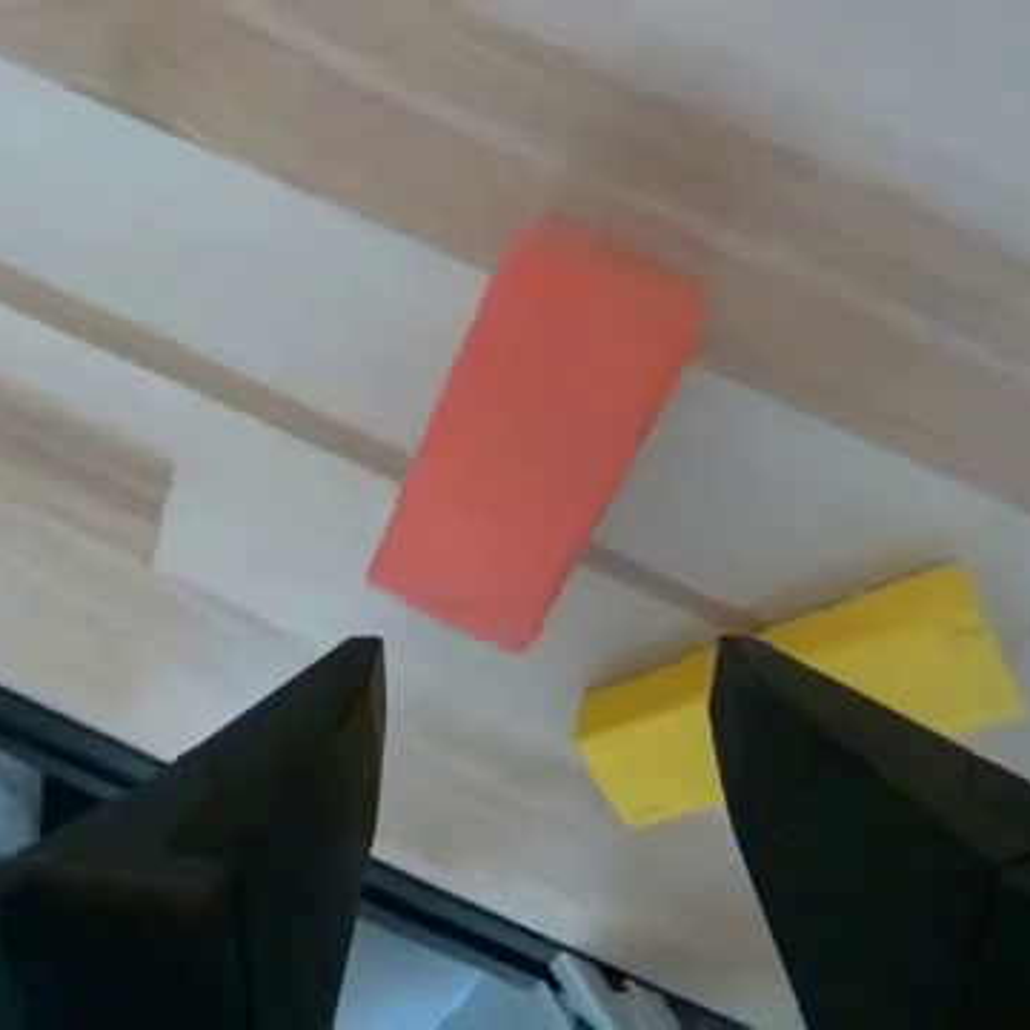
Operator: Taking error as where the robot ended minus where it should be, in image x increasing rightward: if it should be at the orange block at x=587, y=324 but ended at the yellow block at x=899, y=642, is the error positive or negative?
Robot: positive
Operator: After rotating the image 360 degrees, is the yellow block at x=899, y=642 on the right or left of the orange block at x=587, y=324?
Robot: right
